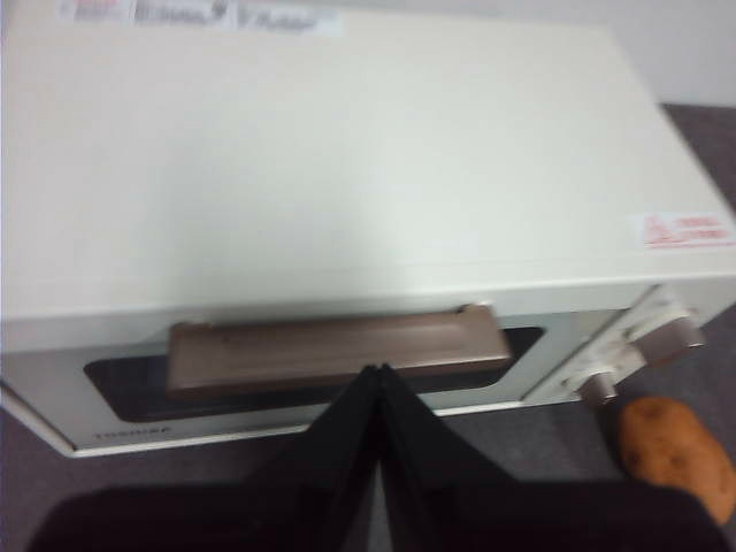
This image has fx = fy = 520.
Pushing the potato @ (668,449) over toward the cream-white toaster oven @ (221,163): right or left, camera view?
[a] right
[b] left
[b]
If a depth image from this camera shows near things brighter, would the cream-white toaster oven @ (221,163) appear brighter than the potato @ (668,449)?
[a] no
[b] yes
[b]
Hauling the cream-white toaster oven @ (221,163) over to the potato @ (668,449), which side of the cream-white toaster oven @ (221,163) is the leading side, right or left?
[a] left
[b] right
[b]
If the image were displayed upside down on a monitor, which of the potato @ (668,449) or the cream-white toaster oven @ (221,163) would a viewer see further down the screen?
[a] the potato
[b] the cream-white toaster oven
[b]
